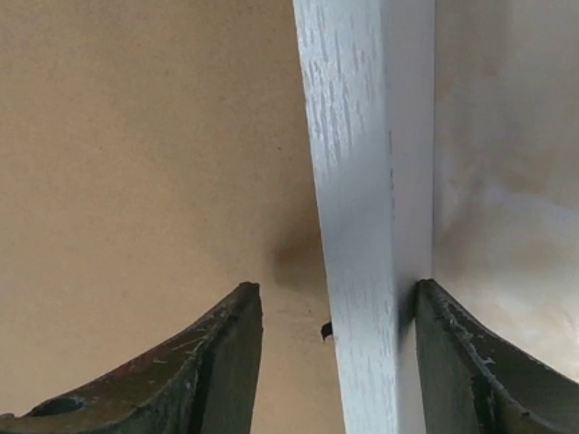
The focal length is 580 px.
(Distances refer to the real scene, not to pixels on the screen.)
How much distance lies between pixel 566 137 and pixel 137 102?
0.117 m

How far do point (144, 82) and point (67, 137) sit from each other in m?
0.046

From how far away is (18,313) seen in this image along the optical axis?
29.5 centimetres

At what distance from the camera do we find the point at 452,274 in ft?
0.496

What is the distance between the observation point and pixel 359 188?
123 millimetres

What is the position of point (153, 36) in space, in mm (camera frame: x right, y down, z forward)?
(-35, -47, 156)

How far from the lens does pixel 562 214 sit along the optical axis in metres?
0.125

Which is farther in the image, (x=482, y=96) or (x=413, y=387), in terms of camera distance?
(x=413, y=387)

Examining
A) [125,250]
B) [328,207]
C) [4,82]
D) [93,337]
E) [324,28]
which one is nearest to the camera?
[324,28]

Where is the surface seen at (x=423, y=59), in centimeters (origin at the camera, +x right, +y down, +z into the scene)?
(2.8, -3.2, 11.7)

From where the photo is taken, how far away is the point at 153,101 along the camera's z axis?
6.65 inches

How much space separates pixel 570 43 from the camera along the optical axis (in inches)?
4.10

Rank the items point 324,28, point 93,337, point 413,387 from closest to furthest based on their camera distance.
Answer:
point 324,28
point 413,387
point 93,337

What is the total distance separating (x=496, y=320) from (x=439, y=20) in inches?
3.22

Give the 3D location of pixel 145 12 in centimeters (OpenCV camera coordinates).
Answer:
(-3.6, -5.2, 15.2)

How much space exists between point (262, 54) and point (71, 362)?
8.51 inches

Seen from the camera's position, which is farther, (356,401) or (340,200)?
(356,401)

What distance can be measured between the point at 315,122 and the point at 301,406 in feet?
0.460

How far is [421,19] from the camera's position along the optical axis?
111mm

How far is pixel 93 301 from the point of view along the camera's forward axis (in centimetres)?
25.3

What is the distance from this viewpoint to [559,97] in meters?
0.111

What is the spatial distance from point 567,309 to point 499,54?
68 millimetres

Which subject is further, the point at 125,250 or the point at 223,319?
the point at 125,250
